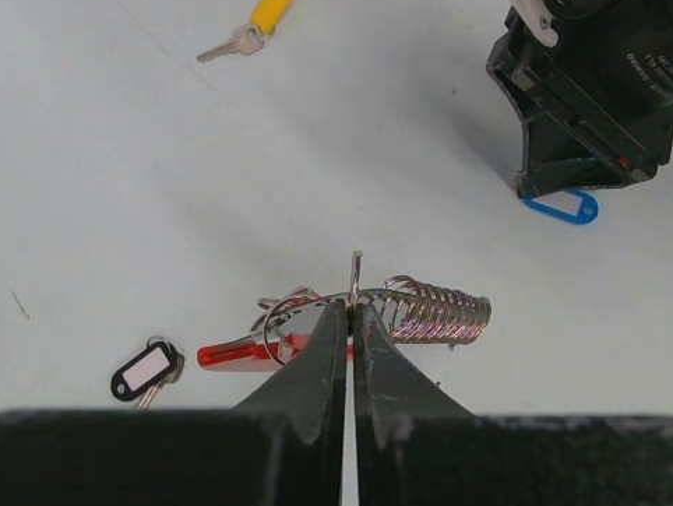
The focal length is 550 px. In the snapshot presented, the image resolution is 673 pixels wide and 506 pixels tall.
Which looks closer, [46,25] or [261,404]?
[261,404]

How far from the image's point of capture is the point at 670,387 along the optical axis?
31.0 centimetres

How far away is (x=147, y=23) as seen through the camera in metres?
0.439

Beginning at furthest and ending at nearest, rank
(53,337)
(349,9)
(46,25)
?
(46,25), (349,9), (53,337)

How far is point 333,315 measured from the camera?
13.6 centimetres

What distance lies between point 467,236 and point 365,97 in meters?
0.127

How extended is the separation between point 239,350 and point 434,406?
11.8cm

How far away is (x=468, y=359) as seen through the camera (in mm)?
329

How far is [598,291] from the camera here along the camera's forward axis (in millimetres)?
331

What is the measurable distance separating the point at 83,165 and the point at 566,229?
343mm

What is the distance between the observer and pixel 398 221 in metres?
0.361

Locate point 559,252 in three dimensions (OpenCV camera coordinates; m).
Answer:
(0.142, -0.001, 0.341)

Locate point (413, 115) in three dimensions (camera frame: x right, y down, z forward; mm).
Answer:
(55, -97, 383)

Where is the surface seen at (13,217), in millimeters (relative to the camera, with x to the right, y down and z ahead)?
(-233, -26, 400)

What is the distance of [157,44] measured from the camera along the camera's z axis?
0.431 meters

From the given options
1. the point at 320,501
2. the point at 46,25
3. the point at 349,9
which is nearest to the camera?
the point at 320,501

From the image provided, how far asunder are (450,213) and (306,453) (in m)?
0.327

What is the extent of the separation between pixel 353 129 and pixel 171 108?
0.459ft

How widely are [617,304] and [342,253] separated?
0.174 m

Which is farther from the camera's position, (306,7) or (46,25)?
(46,25)

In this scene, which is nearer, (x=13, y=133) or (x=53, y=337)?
(x=53, y=337)

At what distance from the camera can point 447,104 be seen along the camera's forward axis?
1.256 ft

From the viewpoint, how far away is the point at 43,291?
1.243ft
